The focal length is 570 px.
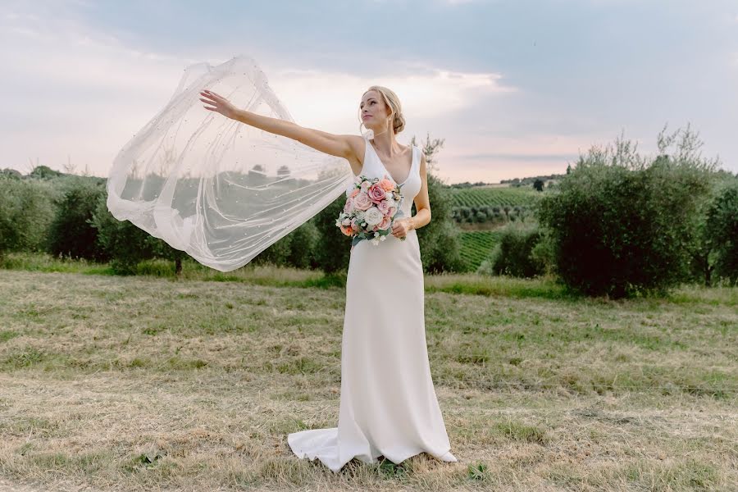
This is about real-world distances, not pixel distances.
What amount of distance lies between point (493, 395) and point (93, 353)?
6656 millimetres

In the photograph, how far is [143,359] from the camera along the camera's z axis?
940 centimetres

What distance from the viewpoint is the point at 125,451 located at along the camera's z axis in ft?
16.7

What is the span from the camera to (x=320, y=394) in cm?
786

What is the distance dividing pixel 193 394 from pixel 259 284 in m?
9.35

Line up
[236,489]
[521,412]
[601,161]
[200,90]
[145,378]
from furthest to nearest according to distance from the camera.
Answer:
1. [601,161]
2. [145,378]
3. [521,412]
4. [200,90]
5. [236,489]

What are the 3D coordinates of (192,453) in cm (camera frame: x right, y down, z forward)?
(-155, 181, 500)

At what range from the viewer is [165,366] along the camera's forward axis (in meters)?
9.16

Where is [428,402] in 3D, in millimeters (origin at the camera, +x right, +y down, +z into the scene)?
(507, 1333, 4867)

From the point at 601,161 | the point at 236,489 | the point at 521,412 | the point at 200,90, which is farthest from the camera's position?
the point at 601,161

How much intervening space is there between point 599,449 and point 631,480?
66 centimetres

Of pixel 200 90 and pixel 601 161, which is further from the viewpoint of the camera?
pixel 601 161

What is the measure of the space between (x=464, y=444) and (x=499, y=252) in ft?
81.7

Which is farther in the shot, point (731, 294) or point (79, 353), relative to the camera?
point (731, 294)

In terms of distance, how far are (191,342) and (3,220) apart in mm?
14277

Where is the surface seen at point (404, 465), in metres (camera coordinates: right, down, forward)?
(0.29, 1.80, 4.67)

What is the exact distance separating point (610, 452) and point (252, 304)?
31.1ft

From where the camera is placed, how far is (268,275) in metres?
17.9

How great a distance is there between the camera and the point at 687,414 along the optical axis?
6758mm

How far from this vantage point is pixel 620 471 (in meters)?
4.78

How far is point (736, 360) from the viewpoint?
1020 centimetres

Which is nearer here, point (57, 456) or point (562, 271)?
point (57, 456)

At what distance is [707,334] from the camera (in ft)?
39.9
